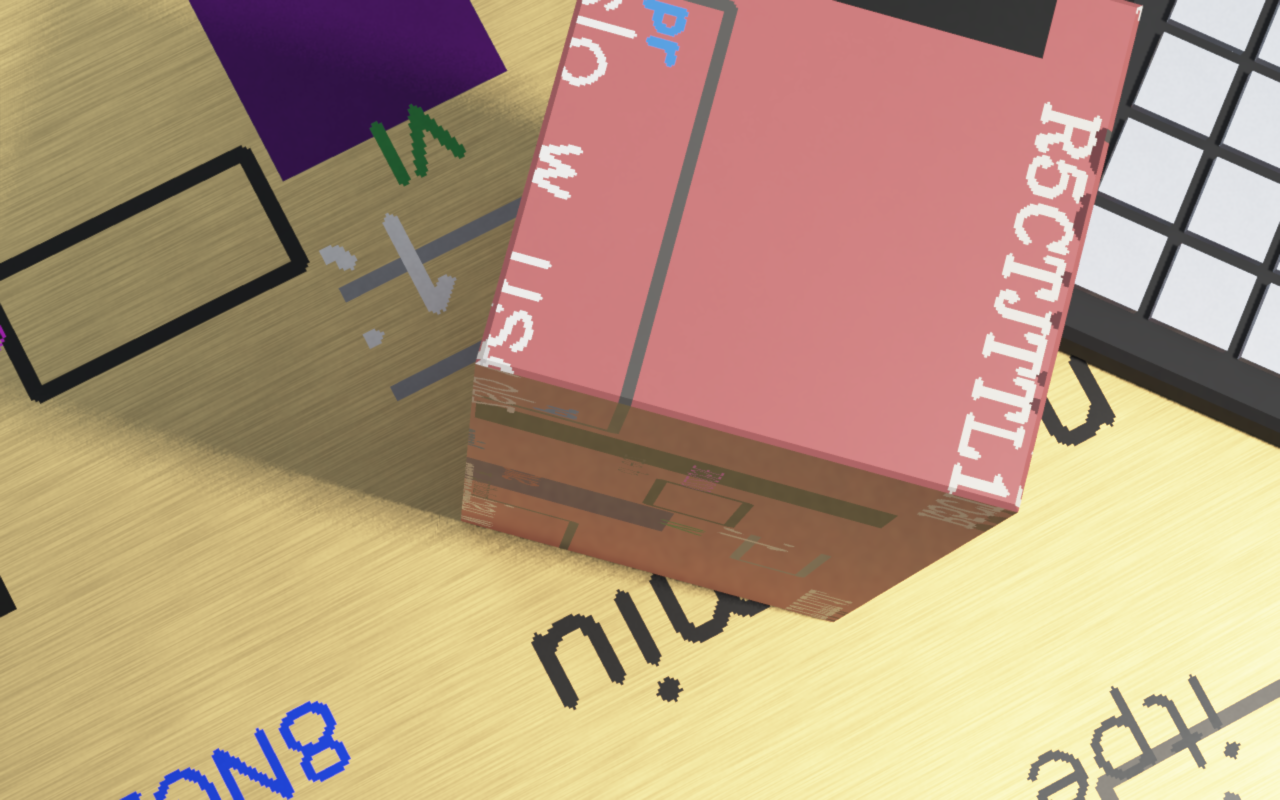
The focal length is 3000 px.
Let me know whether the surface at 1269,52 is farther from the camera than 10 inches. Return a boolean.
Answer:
True
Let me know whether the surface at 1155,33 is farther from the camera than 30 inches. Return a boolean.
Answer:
False
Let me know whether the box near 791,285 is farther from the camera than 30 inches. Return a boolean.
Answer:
False
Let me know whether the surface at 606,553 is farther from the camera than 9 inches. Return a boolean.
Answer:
True
